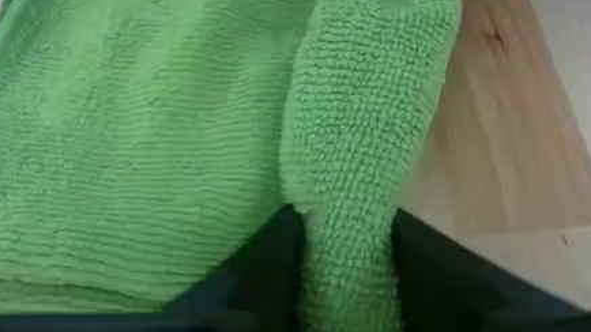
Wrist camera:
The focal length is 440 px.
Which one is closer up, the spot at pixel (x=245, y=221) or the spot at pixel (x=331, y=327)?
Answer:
The spot at pixel (x=331, y=327)
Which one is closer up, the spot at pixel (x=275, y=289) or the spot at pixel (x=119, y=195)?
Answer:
The spot at pixel (x=275, y=289)
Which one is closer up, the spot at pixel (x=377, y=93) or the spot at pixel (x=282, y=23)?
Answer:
The spot at pixel (x=377, y=93)
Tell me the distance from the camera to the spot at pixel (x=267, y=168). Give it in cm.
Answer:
12.1 centimeters
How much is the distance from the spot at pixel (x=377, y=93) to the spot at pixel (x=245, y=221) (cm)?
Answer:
4.7 centimeters
